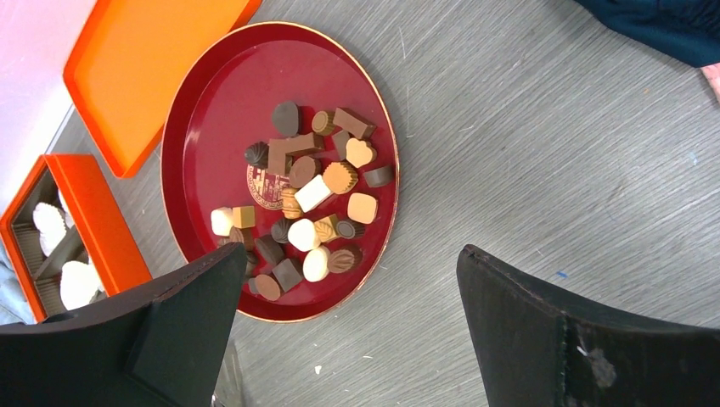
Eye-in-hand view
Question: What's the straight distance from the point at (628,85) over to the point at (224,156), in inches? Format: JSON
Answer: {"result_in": 15.1}

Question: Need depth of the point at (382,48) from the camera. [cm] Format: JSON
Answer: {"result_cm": 33.0}

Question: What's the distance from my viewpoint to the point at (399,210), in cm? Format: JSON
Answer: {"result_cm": 33.7}

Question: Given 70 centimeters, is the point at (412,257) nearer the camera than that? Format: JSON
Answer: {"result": true}

